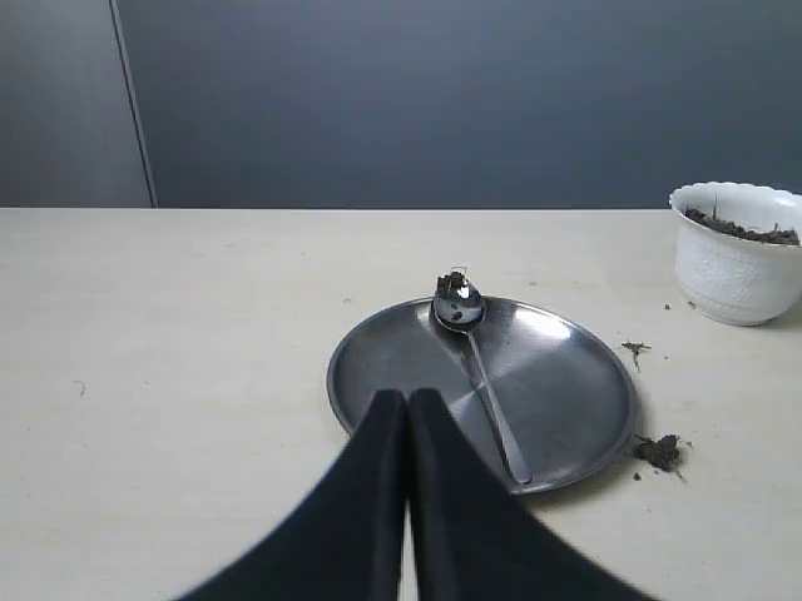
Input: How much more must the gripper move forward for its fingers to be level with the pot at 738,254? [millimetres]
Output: 328
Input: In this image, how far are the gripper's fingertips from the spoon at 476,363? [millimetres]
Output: 328
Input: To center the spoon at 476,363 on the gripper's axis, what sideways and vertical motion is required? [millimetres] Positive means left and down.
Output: (-54, 144)
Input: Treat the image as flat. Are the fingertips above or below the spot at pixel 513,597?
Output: above
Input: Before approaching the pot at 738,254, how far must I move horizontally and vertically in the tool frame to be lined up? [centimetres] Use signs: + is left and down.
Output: (-24.6, 7.5)
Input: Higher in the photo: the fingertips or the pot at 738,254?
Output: the pot at 738,254
